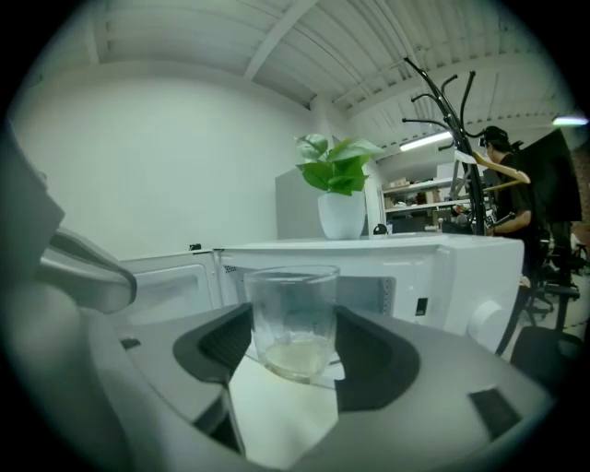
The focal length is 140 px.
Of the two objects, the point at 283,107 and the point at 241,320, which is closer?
the point at 241,320

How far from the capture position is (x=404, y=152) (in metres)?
2.478

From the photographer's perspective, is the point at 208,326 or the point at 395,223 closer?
the point at 208,326

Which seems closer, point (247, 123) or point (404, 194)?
point (247, 123)

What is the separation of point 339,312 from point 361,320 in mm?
18

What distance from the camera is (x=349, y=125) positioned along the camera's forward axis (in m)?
1.696

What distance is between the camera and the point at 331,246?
0.517 feet

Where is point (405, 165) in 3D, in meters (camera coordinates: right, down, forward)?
(2.565, -1.633, 2.549)

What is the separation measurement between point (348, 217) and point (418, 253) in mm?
133

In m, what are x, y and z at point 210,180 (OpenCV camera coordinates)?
(-0.562, -0.368, 0.811)

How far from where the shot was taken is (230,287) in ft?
0.852

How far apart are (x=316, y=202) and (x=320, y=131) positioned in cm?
120.5

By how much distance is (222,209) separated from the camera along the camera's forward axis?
86.1 cm

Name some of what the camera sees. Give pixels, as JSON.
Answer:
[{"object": "coat rack", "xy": [456, 138]}, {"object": "clear glass cup", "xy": [293, 318]}]

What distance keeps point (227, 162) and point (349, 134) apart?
1.741 metres

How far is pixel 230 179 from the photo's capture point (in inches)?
35.16

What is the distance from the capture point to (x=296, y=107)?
4.402 ft

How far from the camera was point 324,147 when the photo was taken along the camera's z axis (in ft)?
0.705
